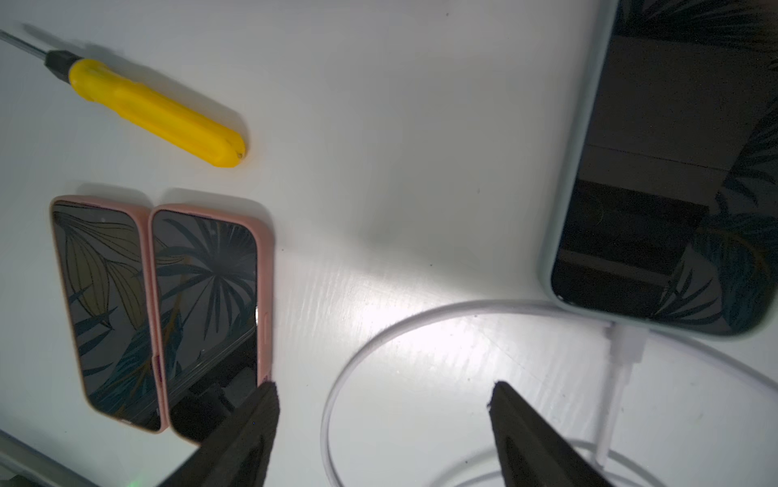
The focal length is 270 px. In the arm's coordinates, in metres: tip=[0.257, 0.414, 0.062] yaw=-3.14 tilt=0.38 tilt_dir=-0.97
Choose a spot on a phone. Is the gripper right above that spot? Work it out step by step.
Phone: at (656, 177)
Spot straight below the gripper: (404, 330)
Offset right in the image ≈ 0.091 m
Offset up in the image ≈ 0.071 m
Image right, in the arm's axes = (cos(yaw), sin(yaw)) = (cos(-3.14), sin(-3.14)) = (-1.000, -0.002)
Image up, in the arm's axes = (-sin(yaw), cos(yaw)) = (0.002, -1.000)
Move = offset right × image right + offset up × image up = 0.091 × (-1.000, -0.002) + 0.071 × (0.002, -1.000) = (-0.091, -0.071) m
Goal = tip + move = (0.257, 0.414) + (-0.091, -0.071) = (0.166, 0.343) m
Length of the move = √((-0.091)² + (-0.071)²) = 0.115 m
Lined up (within 0.02 m)? 0.115 ≥ 0.02, so no
